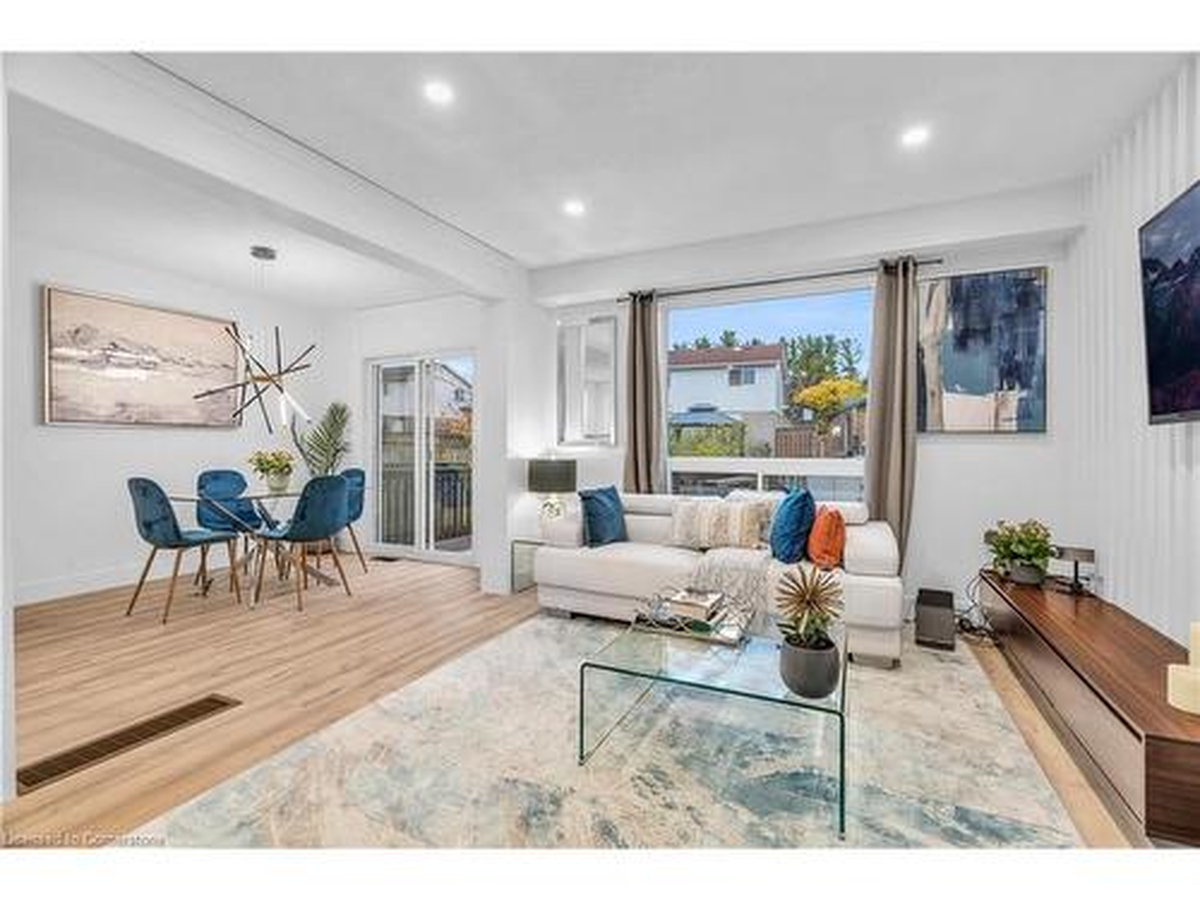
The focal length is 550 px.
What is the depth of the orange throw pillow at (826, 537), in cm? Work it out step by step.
Endpoints: (831, 505), (823, 569)
Actual size ≈ 37.8 cm
Size in the image = √((831 - 823)² + (569 - 505)²) = 64 px
Distance = focal length · actual size / size in the image = 550 · 37.8 / 64 = 324.8 cm
